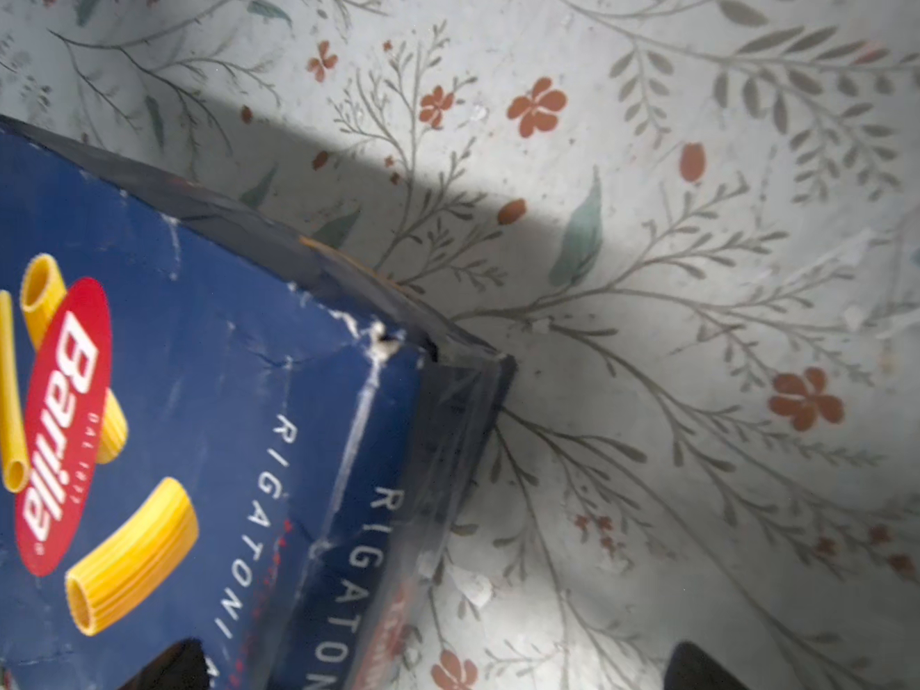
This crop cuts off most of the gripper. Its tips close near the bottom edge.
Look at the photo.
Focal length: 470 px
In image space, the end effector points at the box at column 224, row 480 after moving up.
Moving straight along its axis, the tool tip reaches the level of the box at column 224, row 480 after 18 millimetres.
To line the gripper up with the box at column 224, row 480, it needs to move 45 millimetres to the left.
